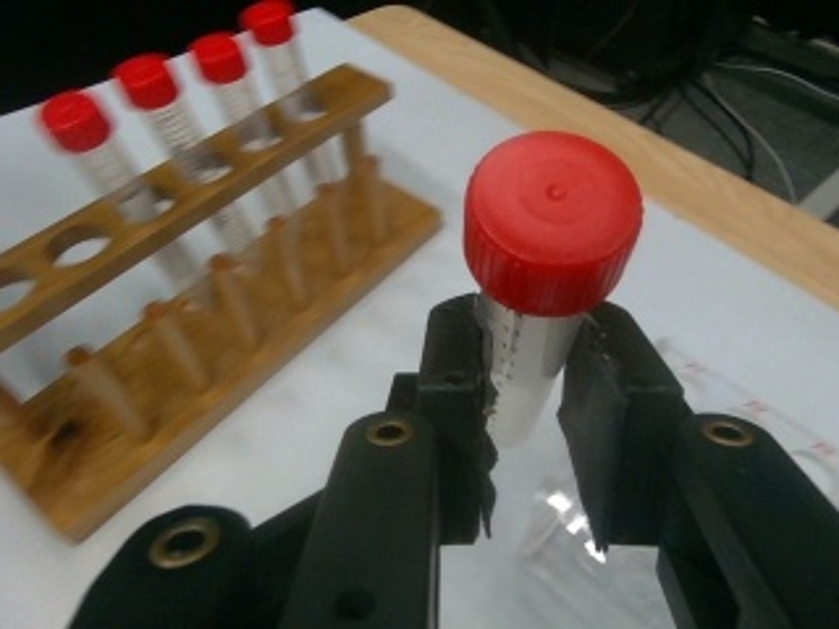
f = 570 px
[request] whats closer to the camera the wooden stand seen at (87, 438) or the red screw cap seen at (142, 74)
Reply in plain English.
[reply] Weighing the wooden stand seen at (87, 438) against the red screw cap seen at (142, 74) for camera distance, the nearer is the red screw cap.
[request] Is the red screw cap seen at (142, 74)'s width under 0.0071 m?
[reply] nope
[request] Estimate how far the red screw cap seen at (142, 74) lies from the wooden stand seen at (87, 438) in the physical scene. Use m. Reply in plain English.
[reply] The wooden stand seen at (87, 438) and the red screw cap seen at (142, 74) are 0.152 m apart.
